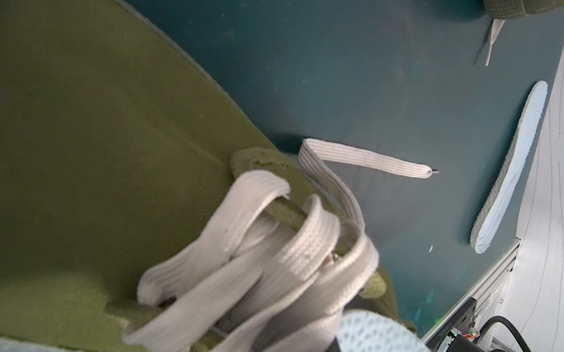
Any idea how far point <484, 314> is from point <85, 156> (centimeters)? About 69.1 cm.
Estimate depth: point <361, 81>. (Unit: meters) About 0.189 m.
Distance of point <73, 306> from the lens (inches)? About 4.7 in.
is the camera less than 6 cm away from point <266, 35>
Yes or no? No.
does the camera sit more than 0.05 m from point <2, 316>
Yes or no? Yes.
